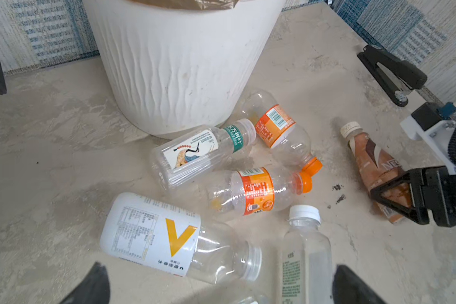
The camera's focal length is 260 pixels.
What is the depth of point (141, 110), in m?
0.36
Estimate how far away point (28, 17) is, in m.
0.39
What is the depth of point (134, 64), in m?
0.28
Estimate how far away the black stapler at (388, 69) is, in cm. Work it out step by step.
Physical size ~ 13.3 cm
Edges: (364, 48), (411, 89)
Size in the image = sqrt((411 - 364)**2 + (89 - 48)**2) = 62 px
Distance from the camera = focal length * physical size / size in the image = 260 * 13.3 / 62 = 55.8 cm
